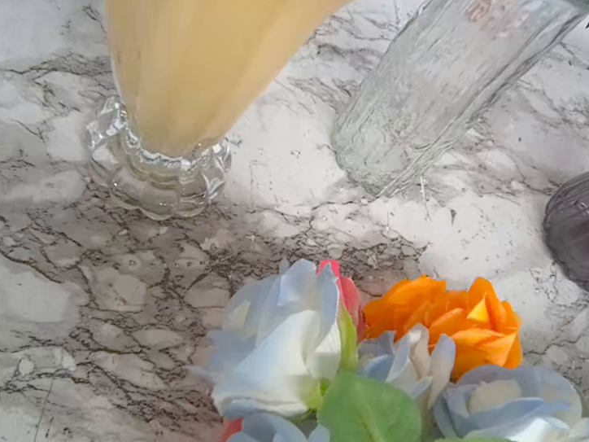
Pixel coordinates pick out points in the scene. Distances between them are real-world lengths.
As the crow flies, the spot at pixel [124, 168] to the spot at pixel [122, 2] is 127 millimeters.
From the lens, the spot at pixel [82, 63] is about 361 millimeters away.
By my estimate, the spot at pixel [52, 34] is 361 millimeters from the camera.
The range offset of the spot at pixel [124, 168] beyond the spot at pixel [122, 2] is 111 millimeters.
